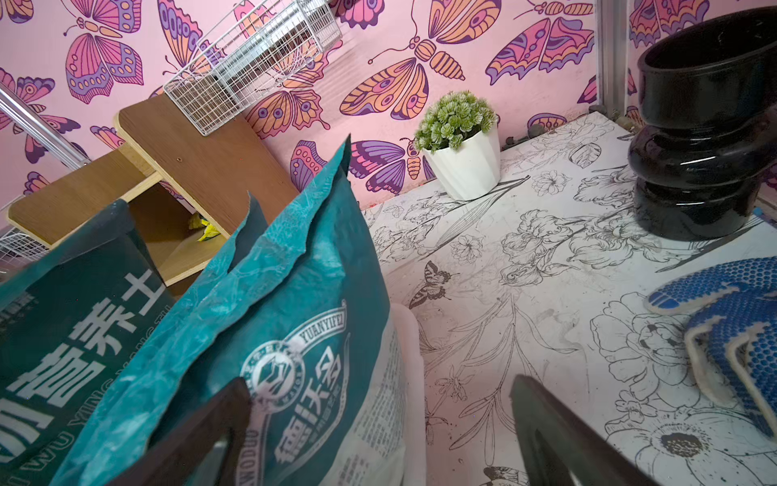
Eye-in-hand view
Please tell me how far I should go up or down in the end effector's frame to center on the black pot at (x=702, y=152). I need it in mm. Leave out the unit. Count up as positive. 42
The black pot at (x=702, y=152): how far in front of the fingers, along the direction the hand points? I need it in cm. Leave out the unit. 19.7
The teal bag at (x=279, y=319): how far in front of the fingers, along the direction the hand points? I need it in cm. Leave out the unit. 2.9
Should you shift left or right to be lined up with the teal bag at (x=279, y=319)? left
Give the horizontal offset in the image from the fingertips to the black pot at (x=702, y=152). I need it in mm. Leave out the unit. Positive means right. 294
